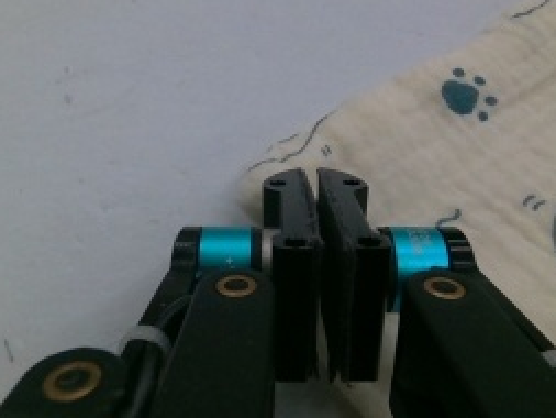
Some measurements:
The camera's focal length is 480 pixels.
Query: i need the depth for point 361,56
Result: 0.147 m
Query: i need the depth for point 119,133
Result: 0.131 m
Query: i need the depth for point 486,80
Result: 0.143 m
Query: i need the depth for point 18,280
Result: 0.110 m
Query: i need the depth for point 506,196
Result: 0.123 m
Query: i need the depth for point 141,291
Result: 0.109 m
